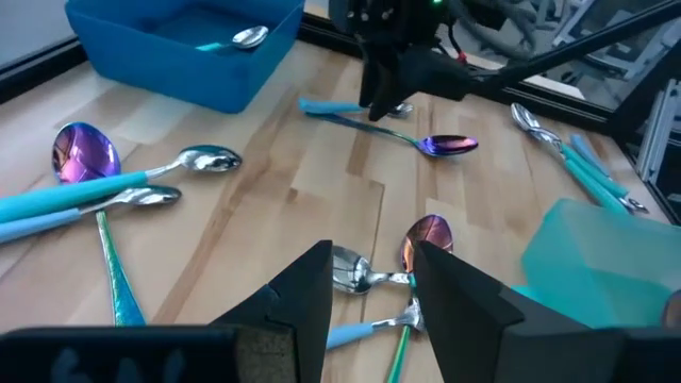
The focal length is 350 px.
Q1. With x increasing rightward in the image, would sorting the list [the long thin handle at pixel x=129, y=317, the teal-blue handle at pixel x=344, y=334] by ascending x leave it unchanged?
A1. Yes

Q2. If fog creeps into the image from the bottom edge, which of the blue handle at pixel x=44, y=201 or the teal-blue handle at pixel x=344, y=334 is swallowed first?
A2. The teal-blue handle

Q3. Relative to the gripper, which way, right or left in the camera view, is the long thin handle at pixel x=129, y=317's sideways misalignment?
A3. Left

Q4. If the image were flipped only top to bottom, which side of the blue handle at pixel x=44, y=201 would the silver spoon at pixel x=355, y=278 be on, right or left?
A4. Right

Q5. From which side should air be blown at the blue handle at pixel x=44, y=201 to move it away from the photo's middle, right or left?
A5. Right

